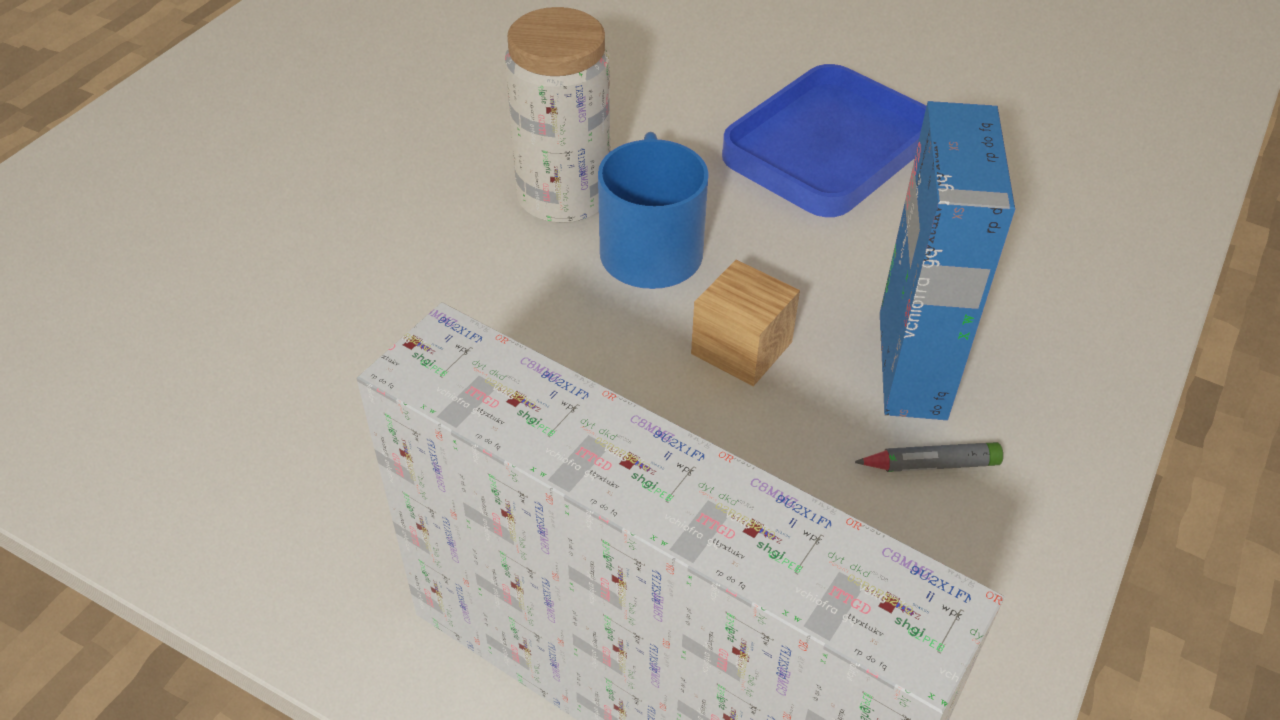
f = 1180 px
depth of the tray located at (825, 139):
99.0 centimetres
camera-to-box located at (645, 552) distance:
47.9 centimetres
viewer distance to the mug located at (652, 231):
83.0 centimetres
